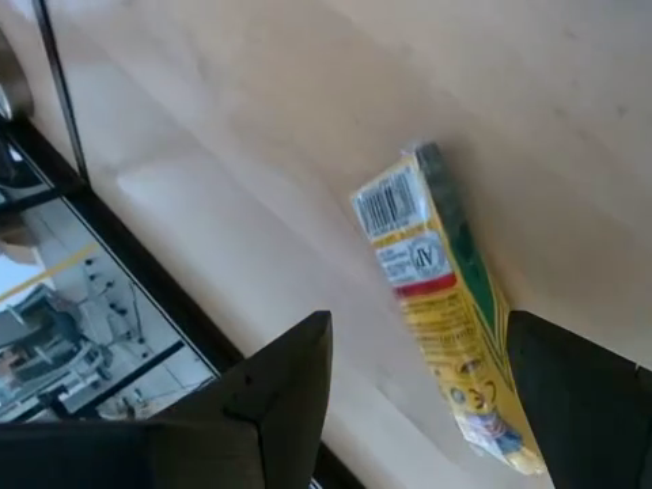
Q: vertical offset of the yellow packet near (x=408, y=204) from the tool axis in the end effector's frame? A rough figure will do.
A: 3 cm up
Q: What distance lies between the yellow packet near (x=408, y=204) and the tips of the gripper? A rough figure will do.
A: 3 cm
